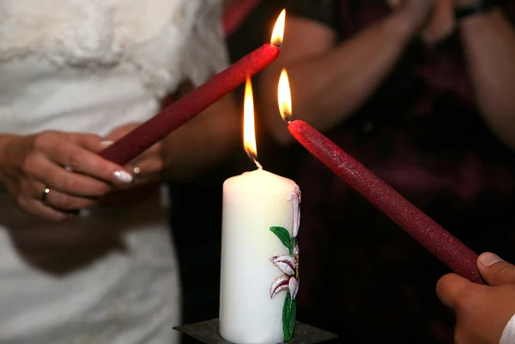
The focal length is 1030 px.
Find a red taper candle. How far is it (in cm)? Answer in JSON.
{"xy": [382, 194], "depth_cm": 91.7}
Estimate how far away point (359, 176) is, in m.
0.916
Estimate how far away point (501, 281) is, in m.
0.923
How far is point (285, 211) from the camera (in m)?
0.936
